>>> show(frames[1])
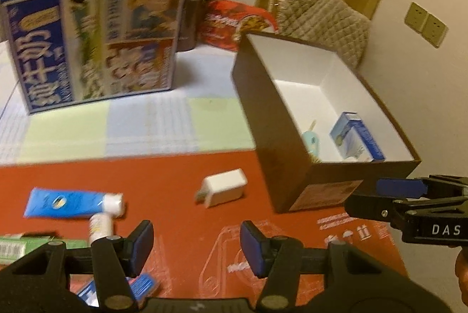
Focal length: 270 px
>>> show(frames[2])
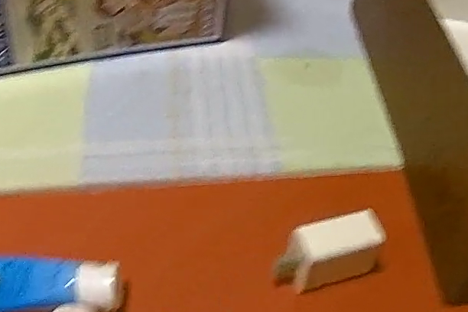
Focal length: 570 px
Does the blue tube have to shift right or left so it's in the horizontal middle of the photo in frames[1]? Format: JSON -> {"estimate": "right"}
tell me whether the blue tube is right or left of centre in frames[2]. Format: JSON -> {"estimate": "left"}
